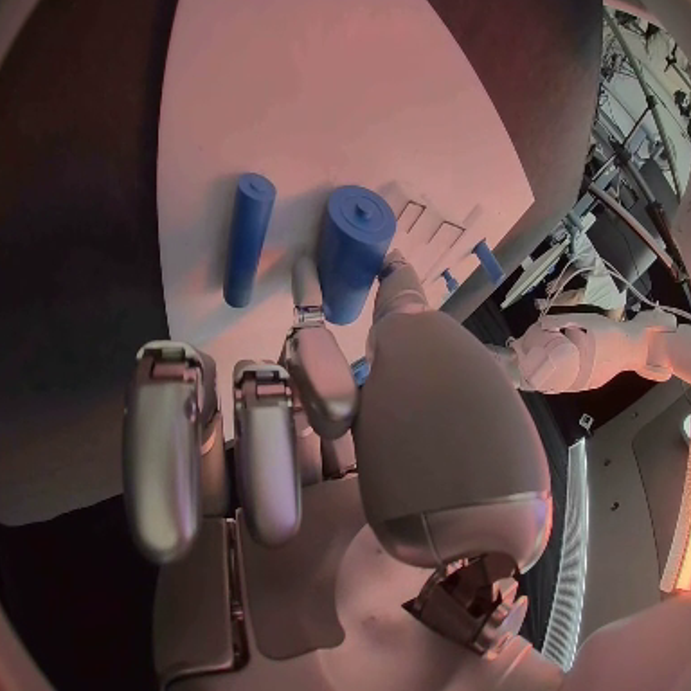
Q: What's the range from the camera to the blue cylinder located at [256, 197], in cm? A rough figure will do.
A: 7 cm.
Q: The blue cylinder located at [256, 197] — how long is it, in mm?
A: 48 mm.
